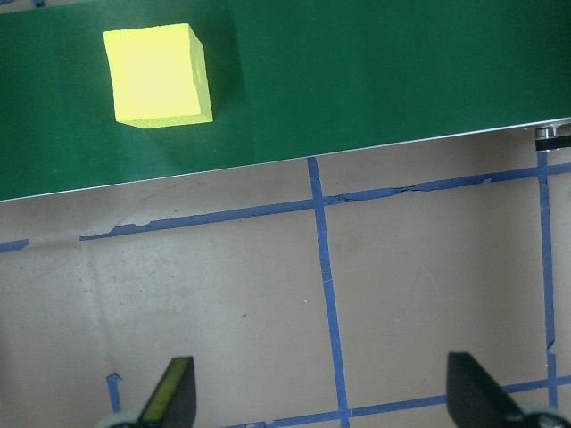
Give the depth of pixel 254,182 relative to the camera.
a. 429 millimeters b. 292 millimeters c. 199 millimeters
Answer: a. 429 millimeters
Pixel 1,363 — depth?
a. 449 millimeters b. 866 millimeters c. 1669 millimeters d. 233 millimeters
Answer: a. 449 millimeters
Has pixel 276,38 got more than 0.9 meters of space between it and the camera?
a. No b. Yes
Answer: a. No
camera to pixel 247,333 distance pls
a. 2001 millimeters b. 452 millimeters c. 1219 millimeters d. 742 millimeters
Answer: b. 452 millimeters
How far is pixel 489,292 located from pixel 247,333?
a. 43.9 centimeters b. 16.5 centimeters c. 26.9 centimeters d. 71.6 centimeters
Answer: c. 26.9 centimeters
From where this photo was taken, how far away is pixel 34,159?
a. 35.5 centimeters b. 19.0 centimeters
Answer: a. 35.5 centimeters
